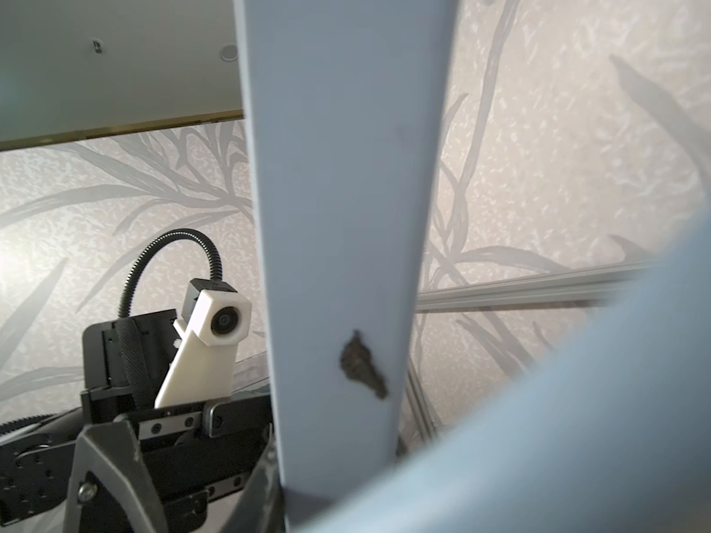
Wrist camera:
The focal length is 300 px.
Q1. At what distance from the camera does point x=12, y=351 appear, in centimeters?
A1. About 51.5 centimeters.

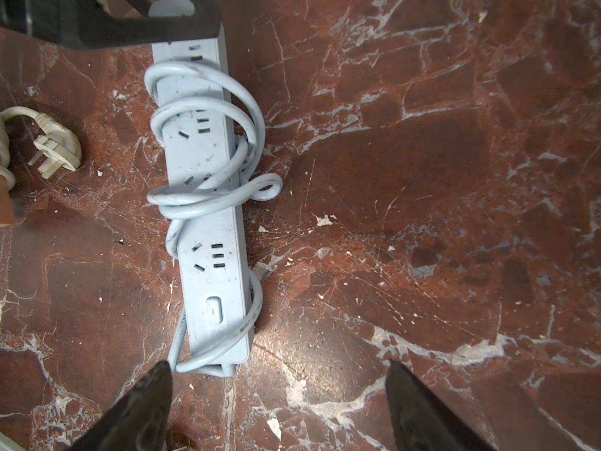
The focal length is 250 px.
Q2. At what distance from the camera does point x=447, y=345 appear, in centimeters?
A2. About 18.8 centimeters.

